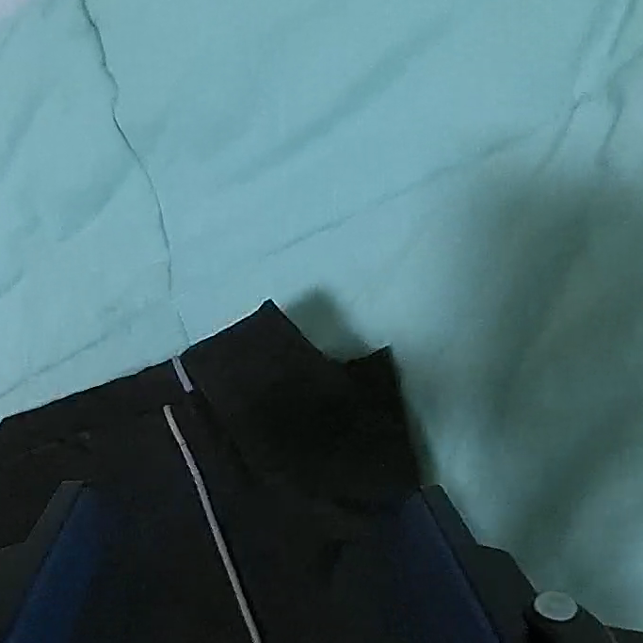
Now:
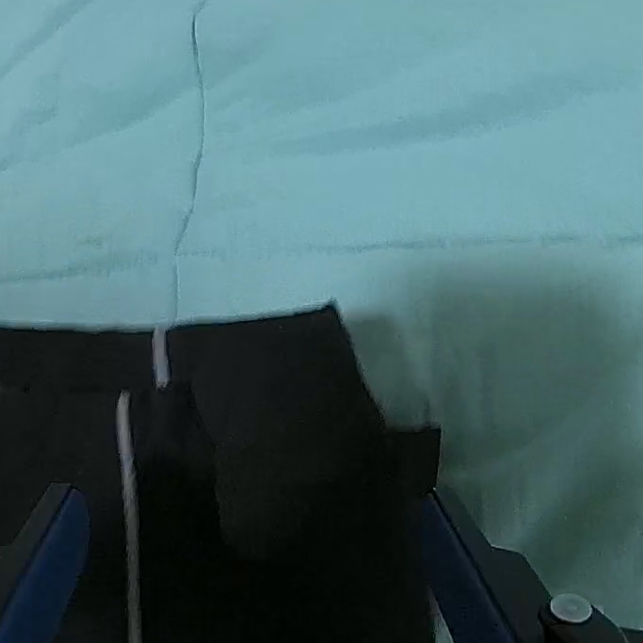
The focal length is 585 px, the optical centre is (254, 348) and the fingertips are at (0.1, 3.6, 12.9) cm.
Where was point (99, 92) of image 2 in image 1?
[68, 194]
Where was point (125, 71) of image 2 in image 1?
[80, 169]
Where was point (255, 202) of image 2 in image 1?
[214, 234]
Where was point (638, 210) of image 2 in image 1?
[492, 125]
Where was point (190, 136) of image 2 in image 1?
[149, 201]
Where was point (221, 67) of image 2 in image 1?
[148, 141]
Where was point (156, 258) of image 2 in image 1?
[159, 304]
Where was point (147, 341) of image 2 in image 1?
[170, 366]
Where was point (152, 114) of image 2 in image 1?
[115, 195]
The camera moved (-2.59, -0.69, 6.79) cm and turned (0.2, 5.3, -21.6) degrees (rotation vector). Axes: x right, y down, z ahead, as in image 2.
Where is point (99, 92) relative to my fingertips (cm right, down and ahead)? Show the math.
In image 1: (68, 194)
Lens distortion: too large to triangulate
Estimated depth ≈ 29.1 cm
Right of the camera ≈ -8.5 cm
Down from the camera ≈ -14.1 cm
Offset = (right, down, depth) - fingertips = (-8.5, -14.1, 29.1) - (0.1, 3.6, 12.9) = (-8.6, -17.7, 16.2) cm
Between the fingers? no
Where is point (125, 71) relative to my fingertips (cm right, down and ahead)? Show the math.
In image 1: (80, 169)
Lens distortion: too large to triangulate
Estimated depth ≈ 28.8 cm
Right of the camera ≈ -7.0 cm
Down from the camera ≈ -15.2 cm
Offset = (right, down, depth) - fingertips = (-7.0, -15.2, 28.8) - (0.1, 3.6, 12.9) = (-7.1, -18.8, 15.9) cm
Between the fingers? no
